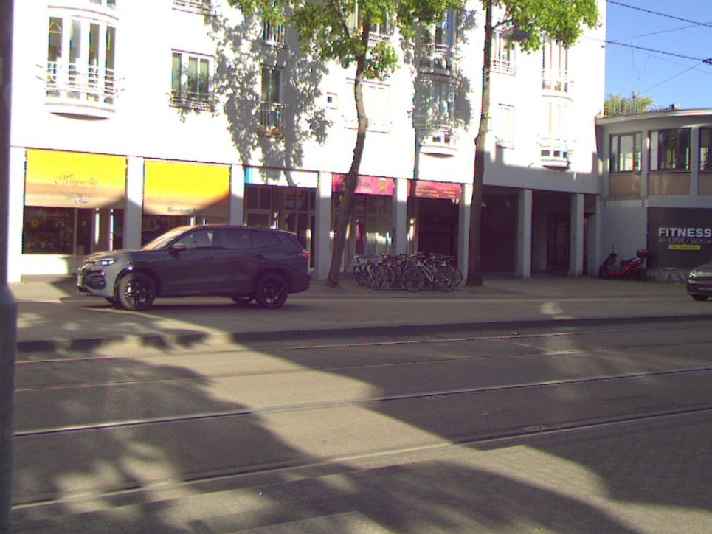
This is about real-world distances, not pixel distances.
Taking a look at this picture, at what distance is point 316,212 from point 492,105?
932 centimetres

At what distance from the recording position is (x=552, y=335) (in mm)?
12101

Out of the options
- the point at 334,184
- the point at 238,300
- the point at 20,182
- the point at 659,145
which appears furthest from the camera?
the point at 659,145

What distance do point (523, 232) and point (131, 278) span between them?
786 inches

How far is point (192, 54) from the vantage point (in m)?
21.0

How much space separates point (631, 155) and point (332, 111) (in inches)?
647

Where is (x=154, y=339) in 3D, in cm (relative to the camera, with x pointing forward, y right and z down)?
(962, -272, 95)

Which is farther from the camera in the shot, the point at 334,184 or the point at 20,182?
the point at 334,184

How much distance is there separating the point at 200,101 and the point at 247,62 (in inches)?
80.7

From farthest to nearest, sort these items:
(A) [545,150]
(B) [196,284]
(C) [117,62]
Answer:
1. (A) [545,150]
2. (C) [117,62]
3. (B) [196,284]

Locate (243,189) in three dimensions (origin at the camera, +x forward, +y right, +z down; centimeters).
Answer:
(2560, -403, -268)

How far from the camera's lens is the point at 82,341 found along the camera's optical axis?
9139 millimetres

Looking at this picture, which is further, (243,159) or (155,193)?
(243,159)

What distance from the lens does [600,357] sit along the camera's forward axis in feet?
32.5

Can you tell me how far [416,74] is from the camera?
2623 centimetres

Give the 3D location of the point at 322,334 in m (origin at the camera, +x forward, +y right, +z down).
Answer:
(10.95, -0.52, 0.96)

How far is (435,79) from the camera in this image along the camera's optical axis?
87.1ft

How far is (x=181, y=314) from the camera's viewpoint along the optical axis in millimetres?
11630

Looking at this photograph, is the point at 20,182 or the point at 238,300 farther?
the point at 20,182

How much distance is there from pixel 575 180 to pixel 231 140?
1658 cm

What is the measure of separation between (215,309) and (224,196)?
31.7 ft

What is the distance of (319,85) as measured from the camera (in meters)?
23.7

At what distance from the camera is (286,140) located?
23.1m
